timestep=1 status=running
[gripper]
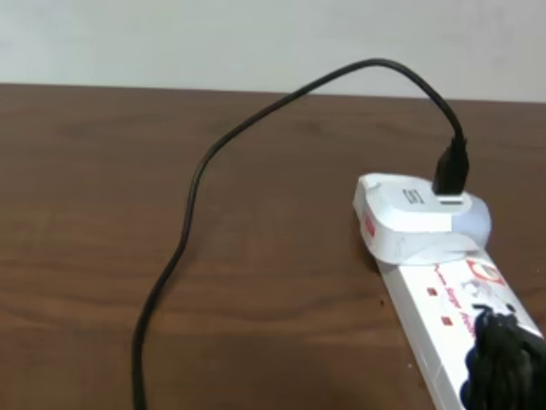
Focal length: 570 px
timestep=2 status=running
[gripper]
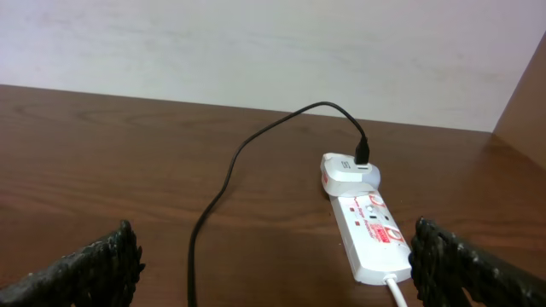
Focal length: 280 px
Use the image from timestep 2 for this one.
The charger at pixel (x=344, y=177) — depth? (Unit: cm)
33.9 centimeters
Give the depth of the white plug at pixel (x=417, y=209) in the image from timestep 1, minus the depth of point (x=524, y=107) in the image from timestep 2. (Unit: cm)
-23.0 centimeters
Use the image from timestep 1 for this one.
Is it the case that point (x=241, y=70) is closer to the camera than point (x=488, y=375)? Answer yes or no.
no
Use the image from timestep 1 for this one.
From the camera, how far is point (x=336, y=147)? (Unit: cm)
53.0 centimeters
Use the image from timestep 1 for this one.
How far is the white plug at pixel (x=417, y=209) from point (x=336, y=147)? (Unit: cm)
18.9 centimeters
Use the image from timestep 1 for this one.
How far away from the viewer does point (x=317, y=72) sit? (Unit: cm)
61.7 centimeters
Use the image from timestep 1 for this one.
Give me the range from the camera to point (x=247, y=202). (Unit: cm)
44.0 centimeters
